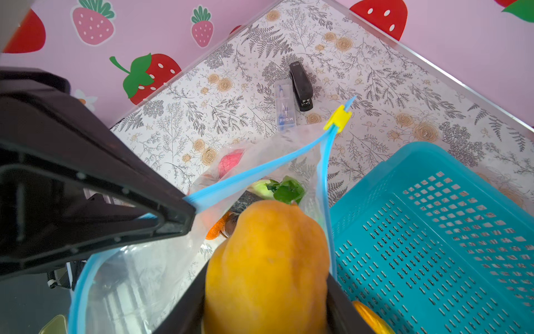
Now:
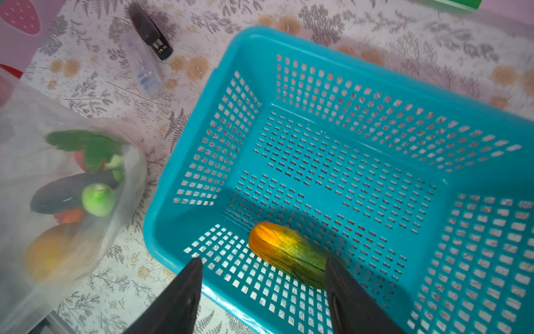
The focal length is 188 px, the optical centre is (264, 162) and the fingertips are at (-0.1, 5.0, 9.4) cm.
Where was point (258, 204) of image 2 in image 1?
[352, 277]
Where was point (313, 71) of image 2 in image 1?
[463, 194]
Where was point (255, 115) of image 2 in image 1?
[377, 198]
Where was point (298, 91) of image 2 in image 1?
[429, 197]
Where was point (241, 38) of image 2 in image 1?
[414, 148]
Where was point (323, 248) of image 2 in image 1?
out of view
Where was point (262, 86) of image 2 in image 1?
[399, 179]
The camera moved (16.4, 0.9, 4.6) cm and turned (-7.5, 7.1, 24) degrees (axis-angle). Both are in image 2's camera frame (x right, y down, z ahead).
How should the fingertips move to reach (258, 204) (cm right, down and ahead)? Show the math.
Match in image 1: (352, 277)
Lens distortion: small
With the camera's turn undone = (352, 277) rotated by (7.5, -7.1, -24) degrees = (351, 206)
Shift in x = 351 - 258 = 93 px
Pixels from centre = 351 - 264 = 87 px
Depth = (focal length * move right - pixels from centre * move ahead) / shift = (188 * 16.4 - 87 * 4.6) / 93 = (3083.2 - 400.2) / 93 = 2683 / 93 = 28.8 cm
Right of the camera: about -0.8 cm
Down from the camera: about 6.0 cm
From the fingertips = (right, down, depth) - fingertips = (-0.8, 6.0, 28.8) - (-0.1, 5.0, 9.4) = (-0.7, 1.0, 19.4) cm
Between the fingers? no
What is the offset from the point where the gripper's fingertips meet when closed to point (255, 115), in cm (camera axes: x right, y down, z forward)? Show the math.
Match in image 1: (377, 198)
Lens distortion: small
With the camera's turn undone = (377, 198) rotated by (7.5, -7.1, -24) degrees = (347, 131)
Shift in x = 347 - 255 = 92 px
Pixels from centre = 347 - 264 = 83 px
Depth = (focal length * move right - pixels from centre * move ahead) / shift = (188 * 16.4 - 83 * 4.6) / 92 = (3083.2 - 381.8) / 92 = 2701.4 / 92 = 29.4 cm
Right of the camera: about -1.3 cm
Down from the camera: about -6.9 cm
From the fingertips = (right, down, depth) - fingertips = (-1.3, -6.9, 29.4) - (-0.1, 5.0, 9.4) = (-1.2, -11.9, 20.0) cm
Between the fingers? no
